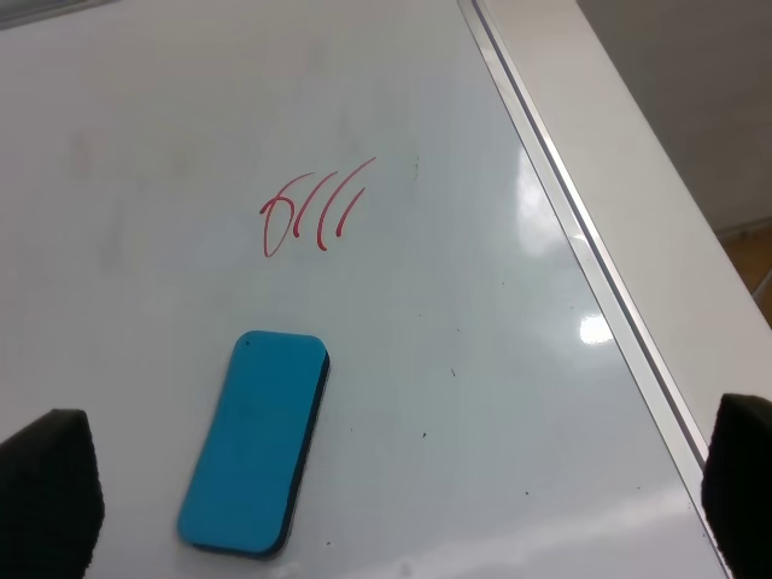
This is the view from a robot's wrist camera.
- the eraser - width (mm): 55
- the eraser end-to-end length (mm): 121
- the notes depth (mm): 480
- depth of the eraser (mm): 375
